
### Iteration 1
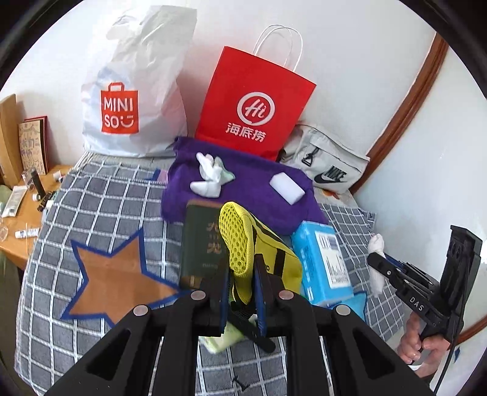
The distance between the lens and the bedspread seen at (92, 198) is 10.3 in.
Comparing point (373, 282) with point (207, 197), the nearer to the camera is point (373, 282).
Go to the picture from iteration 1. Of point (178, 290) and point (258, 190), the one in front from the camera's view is point (178, 290).
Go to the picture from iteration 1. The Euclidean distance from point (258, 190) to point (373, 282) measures 12.5 in.

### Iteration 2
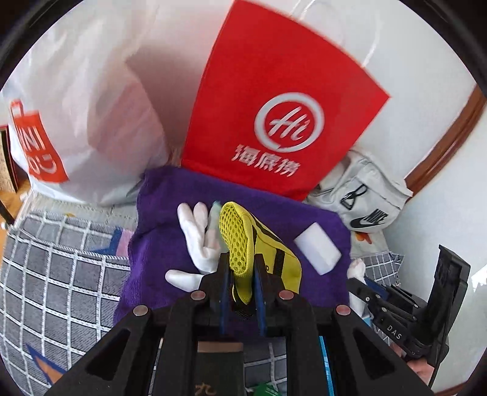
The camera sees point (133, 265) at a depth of 6.7 in.
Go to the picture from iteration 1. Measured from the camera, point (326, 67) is 15.2 in away.

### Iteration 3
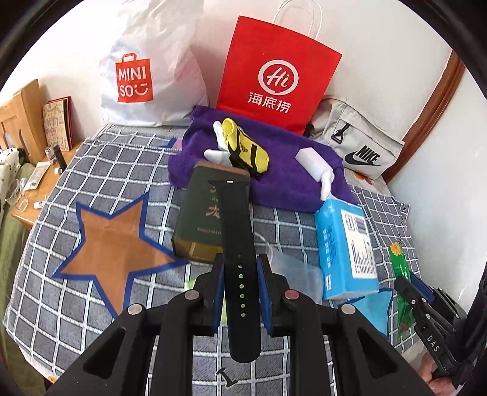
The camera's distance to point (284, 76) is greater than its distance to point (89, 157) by 2.0 in.
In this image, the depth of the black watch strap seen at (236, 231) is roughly 4.5 in.
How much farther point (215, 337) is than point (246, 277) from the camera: 3.1 in.
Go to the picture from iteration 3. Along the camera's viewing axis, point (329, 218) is 10.8 in out.

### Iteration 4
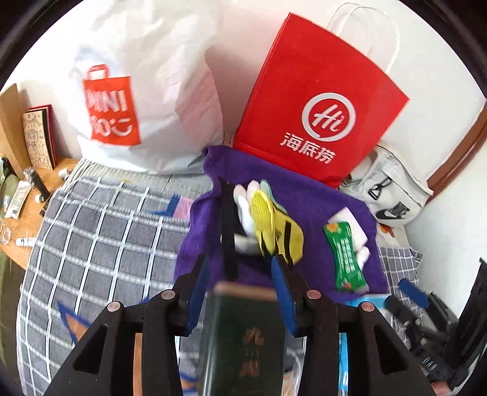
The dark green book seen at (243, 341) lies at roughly 5.4 in from the camera.

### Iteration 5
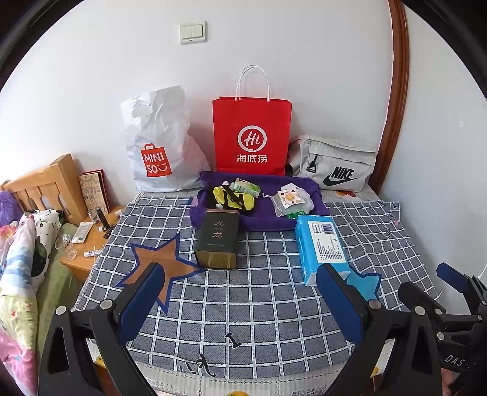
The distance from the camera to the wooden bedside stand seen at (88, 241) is 24.0 in.
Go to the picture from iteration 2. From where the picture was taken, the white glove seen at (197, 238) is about 7.5 in away.
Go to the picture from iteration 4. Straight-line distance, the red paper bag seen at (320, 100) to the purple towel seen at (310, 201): 7.3 in.
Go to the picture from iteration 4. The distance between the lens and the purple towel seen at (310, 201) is 13.2 in.
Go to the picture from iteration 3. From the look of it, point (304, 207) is 12.3 in from the camera.
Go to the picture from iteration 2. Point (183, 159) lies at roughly 9.9 in from the camera.
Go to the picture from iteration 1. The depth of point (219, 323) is 2.4 in.
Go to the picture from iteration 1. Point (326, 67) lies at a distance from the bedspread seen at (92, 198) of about 26.5 in.
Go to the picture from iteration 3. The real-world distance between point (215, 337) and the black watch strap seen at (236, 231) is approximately 6.0 in.
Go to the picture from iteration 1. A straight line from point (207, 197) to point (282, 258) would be 9.0 in long.
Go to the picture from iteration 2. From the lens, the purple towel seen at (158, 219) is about 7.7 in away.
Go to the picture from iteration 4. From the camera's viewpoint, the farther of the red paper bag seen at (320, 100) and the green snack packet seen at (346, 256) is the green snack packet.
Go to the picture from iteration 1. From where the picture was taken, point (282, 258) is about 6.4 in away.
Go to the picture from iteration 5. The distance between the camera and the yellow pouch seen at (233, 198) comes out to 19.3 in.
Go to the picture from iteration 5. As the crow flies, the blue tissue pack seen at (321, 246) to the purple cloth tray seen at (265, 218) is 5.9 in.
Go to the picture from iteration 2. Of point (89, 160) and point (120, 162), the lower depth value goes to point (89, 160).
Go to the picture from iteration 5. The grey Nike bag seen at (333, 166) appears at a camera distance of 22.0 in.
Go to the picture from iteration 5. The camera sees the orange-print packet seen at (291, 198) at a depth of 19.9 in.
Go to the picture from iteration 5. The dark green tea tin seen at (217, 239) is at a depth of 14.0 in.
